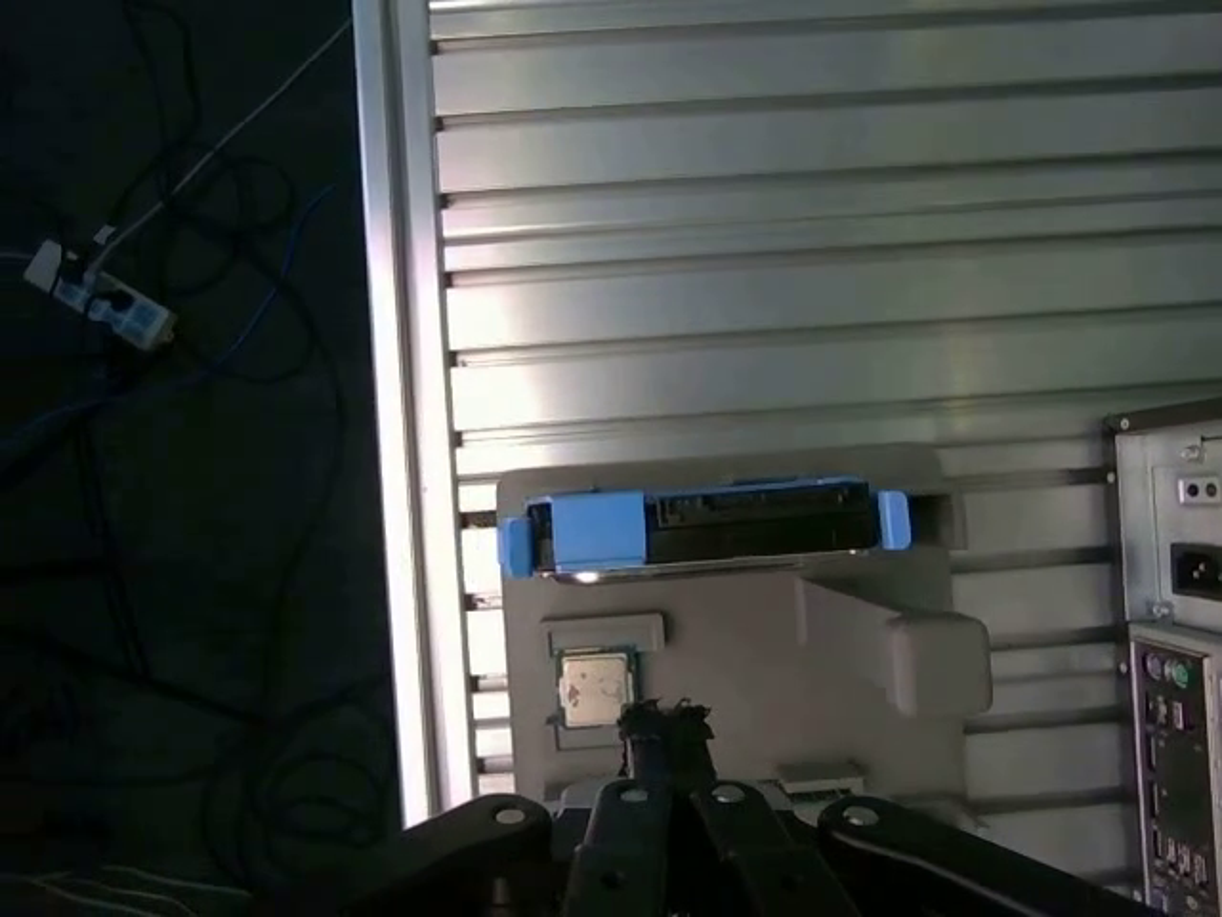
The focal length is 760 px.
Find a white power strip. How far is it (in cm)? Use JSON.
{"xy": [134, 316], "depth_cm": 115.7}
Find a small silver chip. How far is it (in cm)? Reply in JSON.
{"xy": [596, 679], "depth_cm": 34.6}
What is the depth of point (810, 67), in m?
0.380
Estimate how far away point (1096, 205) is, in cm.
38.1
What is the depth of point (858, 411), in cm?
37.4
